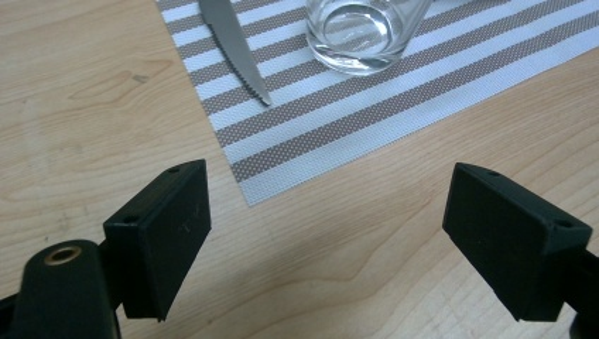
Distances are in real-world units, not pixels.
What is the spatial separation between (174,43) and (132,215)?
163 mm

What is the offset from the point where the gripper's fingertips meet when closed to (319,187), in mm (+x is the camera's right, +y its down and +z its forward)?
(1, 2, 49)

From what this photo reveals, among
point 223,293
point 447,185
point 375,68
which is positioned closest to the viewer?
point 223,293

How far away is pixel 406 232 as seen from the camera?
15.5 cm

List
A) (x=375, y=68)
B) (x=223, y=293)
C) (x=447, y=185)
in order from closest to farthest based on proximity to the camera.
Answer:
(x=223, y=293), (x=447, y=185), (x=375, y=68)

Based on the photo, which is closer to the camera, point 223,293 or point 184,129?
point 223,293

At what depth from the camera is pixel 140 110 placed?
0.579ft

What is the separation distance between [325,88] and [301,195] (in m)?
0.07

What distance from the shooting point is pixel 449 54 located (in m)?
0.20

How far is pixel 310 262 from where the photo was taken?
148mm

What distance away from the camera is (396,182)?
0.16 metres

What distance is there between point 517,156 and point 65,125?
10.08 inches

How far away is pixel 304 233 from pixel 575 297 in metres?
0.10

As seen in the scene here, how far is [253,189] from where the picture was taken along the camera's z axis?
0.16 meters

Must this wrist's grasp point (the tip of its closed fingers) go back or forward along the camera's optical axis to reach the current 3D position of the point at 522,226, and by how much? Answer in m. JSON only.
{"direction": "back", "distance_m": 0.043}

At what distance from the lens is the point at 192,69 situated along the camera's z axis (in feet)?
0.62

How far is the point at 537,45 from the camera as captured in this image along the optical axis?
0.20 metres

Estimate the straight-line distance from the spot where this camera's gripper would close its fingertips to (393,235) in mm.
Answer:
61

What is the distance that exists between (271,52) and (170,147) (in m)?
0.09

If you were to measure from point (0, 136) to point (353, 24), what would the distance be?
21.8 centimetres

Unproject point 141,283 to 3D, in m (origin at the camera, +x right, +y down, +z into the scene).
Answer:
(-0.035, 0.025, 0.068)

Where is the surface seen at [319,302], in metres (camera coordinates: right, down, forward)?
(0.009, 0.061, 0.141)

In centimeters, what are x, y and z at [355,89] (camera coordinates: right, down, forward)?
(3.4, -4.9, 18.6)

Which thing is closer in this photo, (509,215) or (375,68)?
(509,215)

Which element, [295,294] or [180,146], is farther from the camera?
[180,146]

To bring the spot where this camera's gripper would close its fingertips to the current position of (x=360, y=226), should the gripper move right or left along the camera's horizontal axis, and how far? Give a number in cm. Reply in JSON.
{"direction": "right", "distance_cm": 2.1}

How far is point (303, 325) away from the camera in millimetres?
138
